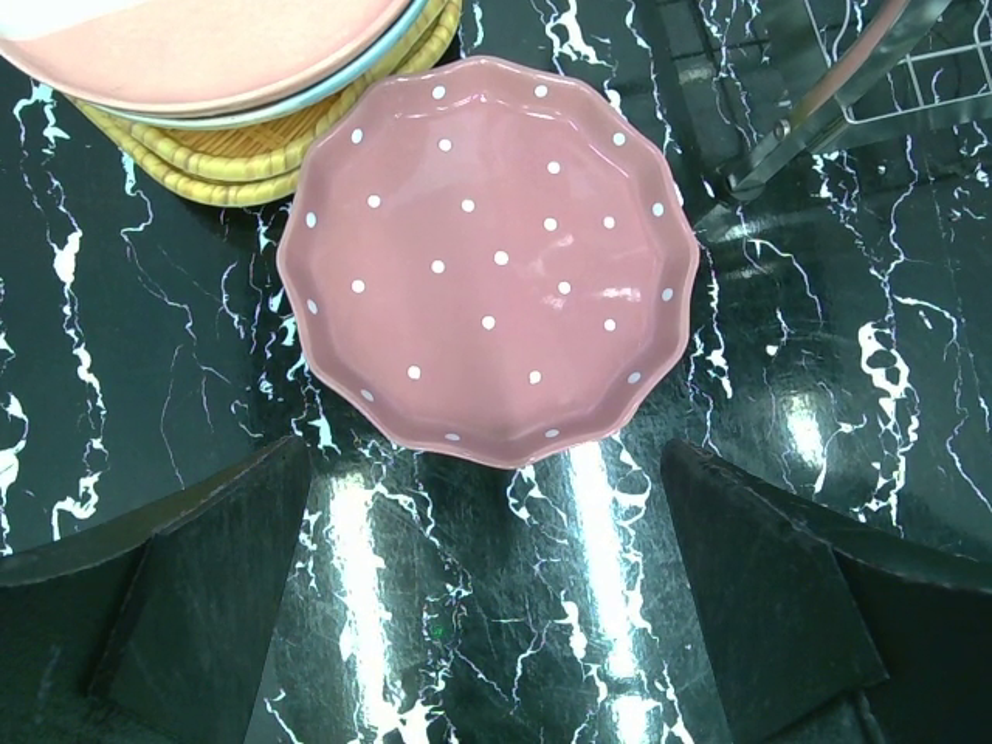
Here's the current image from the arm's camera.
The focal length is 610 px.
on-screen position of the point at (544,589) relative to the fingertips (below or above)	Below.
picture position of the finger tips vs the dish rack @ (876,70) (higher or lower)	Lower.
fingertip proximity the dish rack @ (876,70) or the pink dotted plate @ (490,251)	The pink dotted plate.
